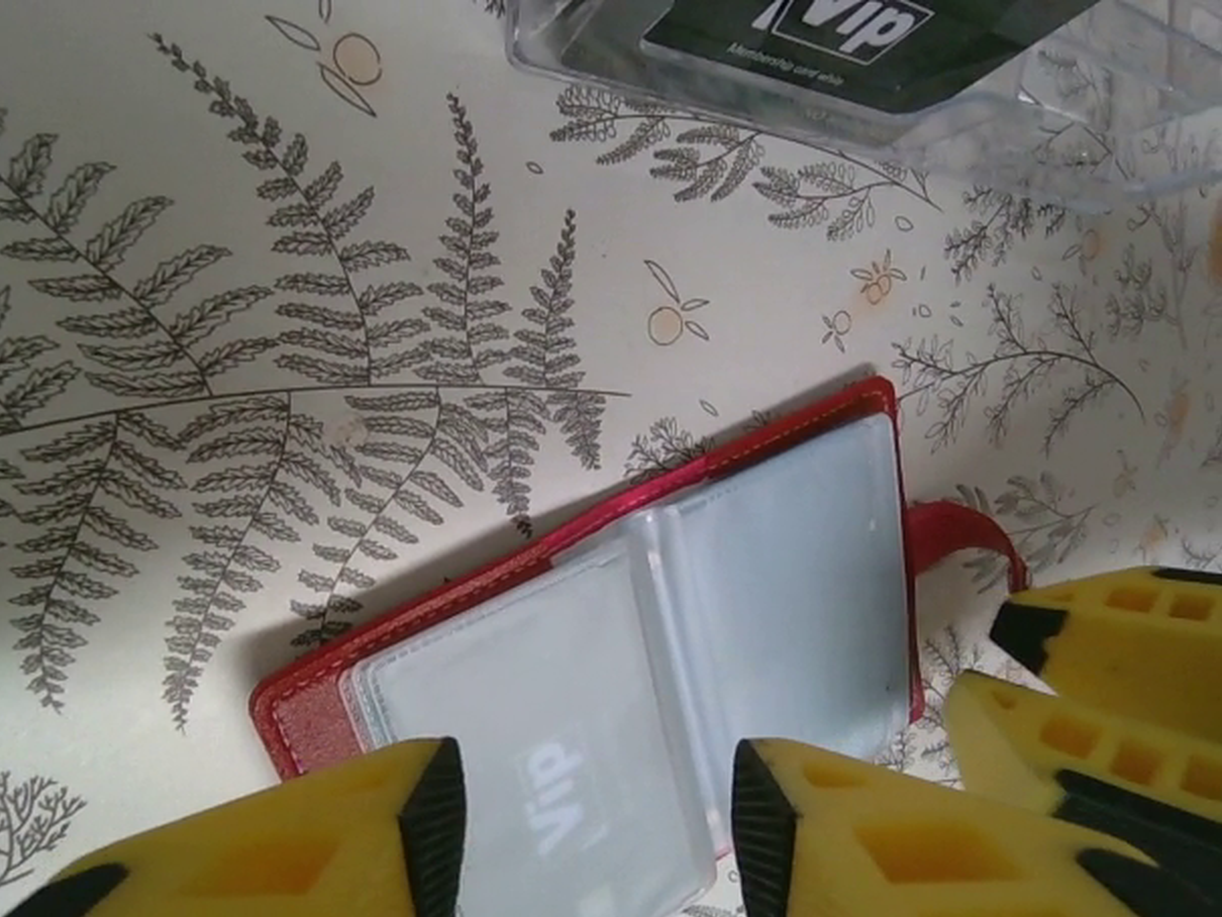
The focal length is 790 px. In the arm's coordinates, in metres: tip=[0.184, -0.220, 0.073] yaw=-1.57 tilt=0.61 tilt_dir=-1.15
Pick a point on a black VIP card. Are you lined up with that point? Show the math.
Black VIP card: pixel (885, 55)
Going straight down, the gripper lands at: (435, 633)
Gap right in the image ≈ 0.086 m
Gap up in the image ≈ 0.100 m
Image right, in the arm's axes = (cos(yaw), sin(yaw)) = (cos(-1.57), sin(-1.57)) = (0.001, -1.000)
Image up, in the arm's axes = (-sin(yaw), cos(yaw)) = (1.000, 0.001)
Move = gap right × image right + gap up × image up = 0.086 × (0.001, -1.000) + 0.100 × (1.000, 0.001) = (0.100, -0.086) m
Goal = tip + move = (0.184, -0.220) + (0.100, -0.086) = (0.284, -0.306) m
Length of the move = √(0.100² + (-0.086)²) = 0.132 m
Lined up (within 0.02 m)? 0.132 ≥ 0.02, so no
